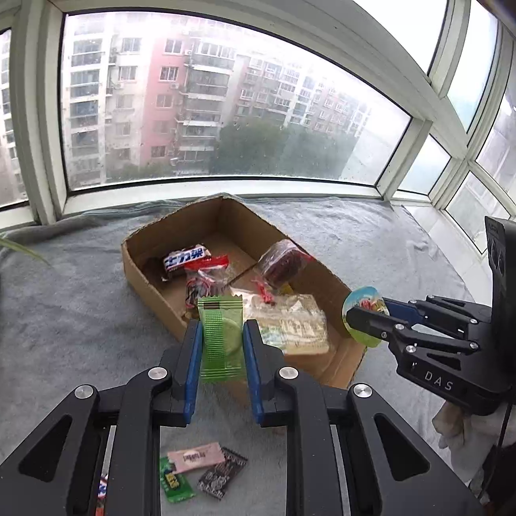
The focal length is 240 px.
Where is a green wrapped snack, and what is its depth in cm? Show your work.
Pixel: (220, 341)
Edges: (219, 295), (223, 381)
Size in the image = √((223 - 219)² + (381 - 295)²) = 86 px
Physical size ≈ 4.7 cm
Depth = focal length · physical size / size in the image = 240 · 4.7 / 86 = 13.1 cm
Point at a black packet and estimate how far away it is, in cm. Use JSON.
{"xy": [224, 474], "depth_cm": 15.5}
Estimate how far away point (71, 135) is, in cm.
26.0
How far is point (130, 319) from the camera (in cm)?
24.5
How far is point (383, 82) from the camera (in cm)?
31.2
